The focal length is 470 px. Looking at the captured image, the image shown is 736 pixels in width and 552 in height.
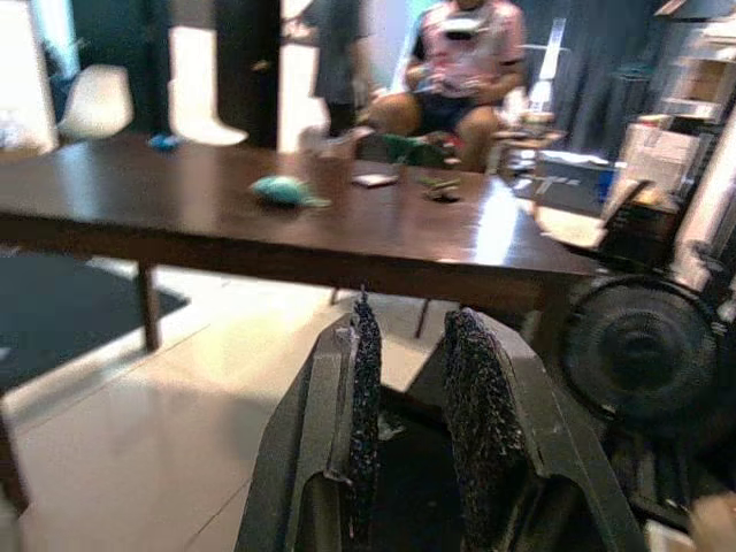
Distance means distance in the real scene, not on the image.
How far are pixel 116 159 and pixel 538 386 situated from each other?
116.7 cm

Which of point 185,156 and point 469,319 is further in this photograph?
point 185,156

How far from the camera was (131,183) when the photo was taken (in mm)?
901

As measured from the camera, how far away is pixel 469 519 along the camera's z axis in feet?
0.272

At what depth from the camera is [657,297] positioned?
2.919 ft

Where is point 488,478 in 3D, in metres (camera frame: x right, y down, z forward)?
(0.019, 0.033, 0.074)

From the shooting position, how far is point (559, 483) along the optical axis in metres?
0.065

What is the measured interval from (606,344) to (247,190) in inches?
30.72

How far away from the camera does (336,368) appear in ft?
0.267

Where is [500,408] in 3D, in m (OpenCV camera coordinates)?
(0.021, 0.022, 0.074)

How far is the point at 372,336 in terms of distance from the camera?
0.096m

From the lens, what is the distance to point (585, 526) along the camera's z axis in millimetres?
63

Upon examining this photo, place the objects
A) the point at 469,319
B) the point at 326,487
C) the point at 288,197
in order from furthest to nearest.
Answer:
1. the point at 288,197
2. the point at 469,319
3. the point at 326,487

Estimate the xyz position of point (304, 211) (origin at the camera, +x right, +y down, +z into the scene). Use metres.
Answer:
(-0.115, -0.109, 0.848)

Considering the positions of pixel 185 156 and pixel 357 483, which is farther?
pixel 185 156

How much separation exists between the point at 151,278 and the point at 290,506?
1657 mm

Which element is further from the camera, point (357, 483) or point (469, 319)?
point (469, 319)

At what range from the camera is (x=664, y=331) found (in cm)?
90.2

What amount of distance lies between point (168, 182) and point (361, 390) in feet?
3.131

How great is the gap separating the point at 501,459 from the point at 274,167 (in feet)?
3.607

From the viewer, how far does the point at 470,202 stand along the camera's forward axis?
3.196 feet

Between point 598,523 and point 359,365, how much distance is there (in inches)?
1.69

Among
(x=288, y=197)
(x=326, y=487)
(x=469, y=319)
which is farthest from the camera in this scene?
(x=288, y=197)
